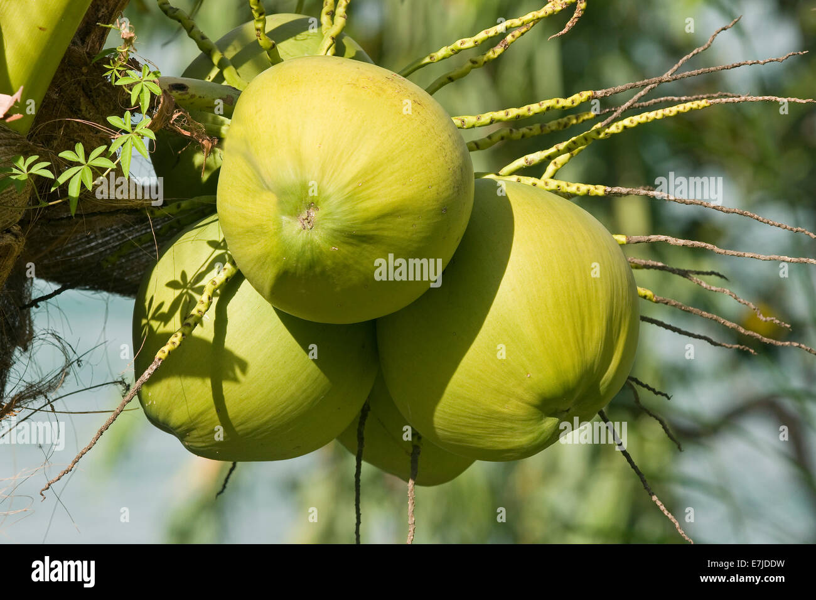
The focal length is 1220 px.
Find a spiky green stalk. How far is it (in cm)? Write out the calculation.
Location: (522, 111)
Edges: (456, 124), (592, 96)
Apparent span = √((592 - 456)² + (124 - 96)²) = 139 px
Real span ≈ 10.8 cm
Distance from the camera = focal length · real span / apparent span = 1220 · 10.8 / 139 = 94.8 cm
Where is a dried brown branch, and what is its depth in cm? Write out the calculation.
Location: (688, 75)
Edges: (592, 94), (806, 51)
Apparent span = √((806 - 592)² + (94 - 51)²) = 218 px
Real span ≈ 17.0 cm
Distance from the camera = focal length · real span / apparent span = 1220 · 17.0 / 218 = 95.1 cm
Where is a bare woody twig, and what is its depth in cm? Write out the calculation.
Location: (157, 360)
Edges: (43, 499), (234, 262)
Apparent span = √((234 - 43)² + (499 - 262)²) = 304 px
Real span ≈ 21.4 cm
Distance from the camera = focal length · real span / apparent span = 1220 · 21.4 / 304 = 85.9 cm
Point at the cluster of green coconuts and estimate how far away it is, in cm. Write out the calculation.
Location: (350, 321)
Edges: (158, 174), (615, 390)
Apparent span = √((615 - 158)² + (390 - 174)²) = 505 px
Real span ≈ 36.4 cm
Distance from the camera = focal length · real span / apparent span = 1220 · 36.4 / 505 = 87.9 cm
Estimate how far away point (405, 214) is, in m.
0.81
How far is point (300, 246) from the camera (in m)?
0.81
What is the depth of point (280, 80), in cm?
83.0
